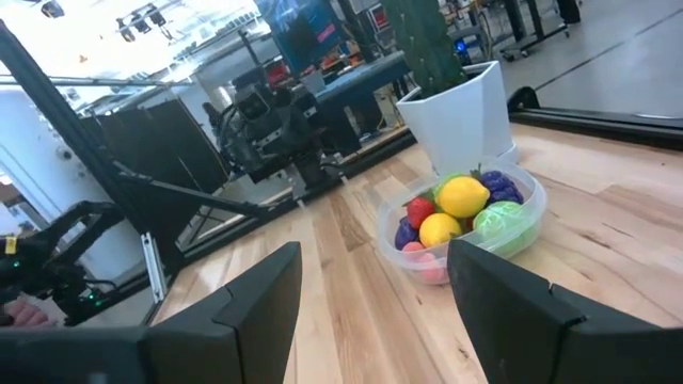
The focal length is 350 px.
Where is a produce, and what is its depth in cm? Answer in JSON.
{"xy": [460, 211], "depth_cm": 35.4}
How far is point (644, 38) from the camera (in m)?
3.054
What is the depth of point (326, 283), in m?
0.453
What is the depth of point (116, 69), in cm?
411.6
